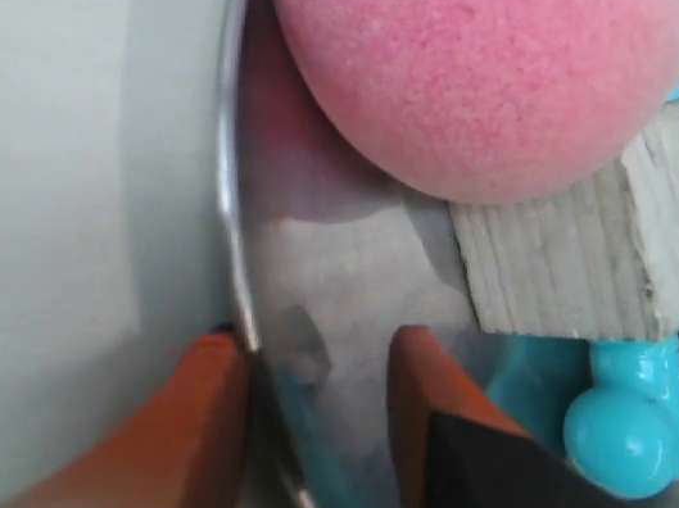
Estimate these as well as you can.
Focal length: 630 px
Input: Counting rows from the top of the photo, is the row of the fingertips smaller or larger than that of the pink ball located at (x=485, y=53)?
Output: Larger
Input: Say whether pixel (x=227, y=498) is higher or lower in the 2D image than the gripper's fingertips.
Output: Lower
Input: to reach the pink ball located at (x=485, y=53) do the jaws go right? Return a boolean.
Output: True
